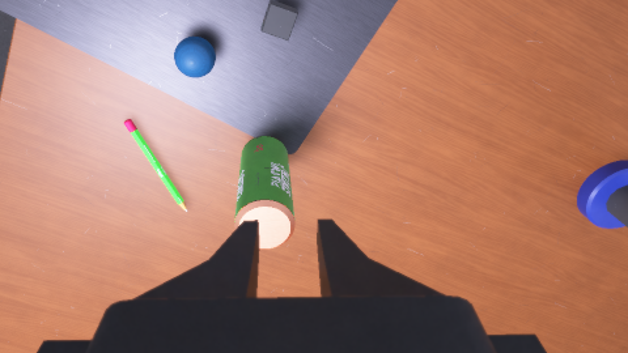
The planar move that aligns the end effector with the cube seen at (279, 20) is 6 mm left and 13 mm up.
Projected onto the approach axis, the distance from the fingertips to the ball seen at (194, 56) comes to 274 mm.
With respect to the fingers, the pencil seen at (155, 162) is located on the left.
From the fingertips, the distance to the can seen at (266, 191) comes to 230 mm.
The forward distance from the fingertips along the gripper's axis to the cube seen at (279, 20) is 289 mm.
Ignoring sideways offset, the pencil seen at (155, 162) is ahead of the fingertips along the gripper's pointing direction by 302 mm.
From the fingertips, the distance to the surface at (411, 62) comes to 351 mm.
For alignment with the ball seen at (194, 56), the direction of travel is left.
